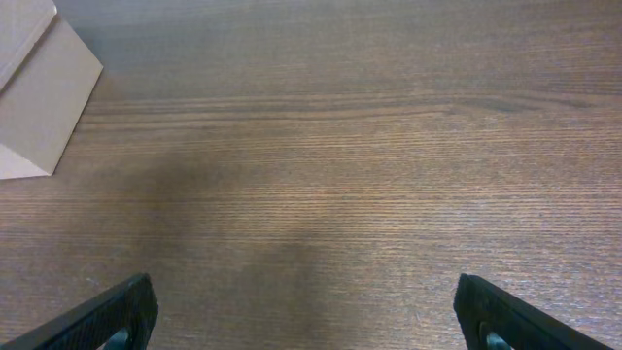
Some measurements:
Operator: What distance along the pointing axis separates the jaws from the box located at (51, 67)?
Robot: ~19.9 centimetres
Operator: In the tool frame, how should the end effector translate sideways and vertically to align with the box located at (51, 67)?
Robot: 21.5 centimetres to the left and 4.4 centimetres up
